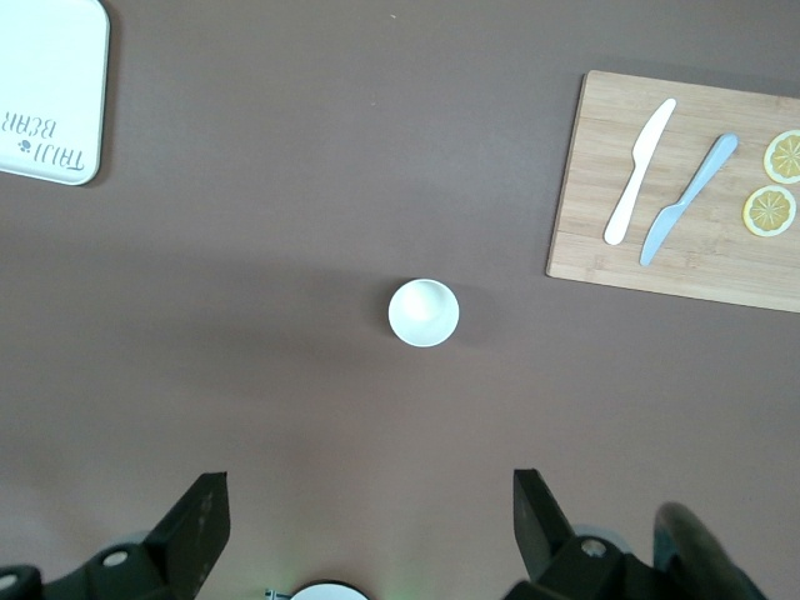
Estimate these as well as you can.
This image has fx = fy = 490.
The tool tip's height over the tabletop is 453 mm.
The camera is 603 mm above the tabletop.
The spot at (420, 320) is 80 mm above the tabletop.
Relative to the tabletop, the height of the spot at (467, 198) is 0 mm.
